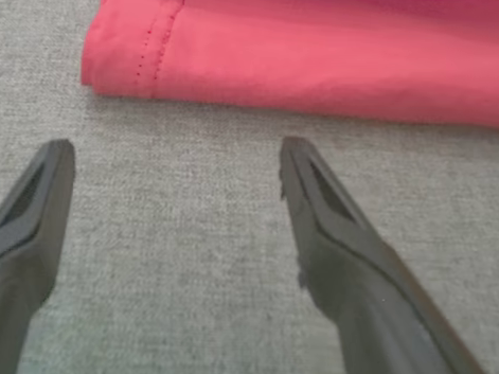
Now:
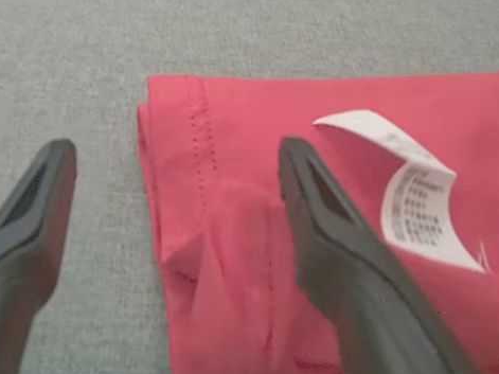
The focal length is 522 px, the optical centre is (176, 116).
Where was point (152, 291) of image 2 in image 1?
[91, 106]
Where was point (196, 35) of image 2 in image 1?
out of view
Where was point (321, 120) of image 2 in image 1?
moved
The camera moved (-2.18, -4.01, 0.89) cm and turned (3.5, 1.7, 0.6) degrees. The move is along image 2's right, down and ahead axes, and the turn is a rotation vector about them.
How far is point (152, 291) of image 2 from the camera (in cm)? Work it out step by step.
Same point in image 1: (91, 106)
Lens distortion: small
With the camera's turn undone = (91, 106) rotated by (-3.5, -1.7, -0.6) degrees = (75, 139)
Shift in y = 139 − 291 = -152 px
Pixels from centre = 139 − 116 = 23 px
Depth = (focal length × move down − pixels from centre × move ahead) / shift = (522 × (-4.01) − 23 × 0.89) / (-152) = (-2093.22 − 20.47) / (-152) = -2113.69 / (-152) = 13.9 cm
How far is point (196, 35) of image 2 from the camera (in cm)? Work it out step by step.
Same point in image 1: out of view, so can't triangulate
Estimated depth ≈ 22.6 cm
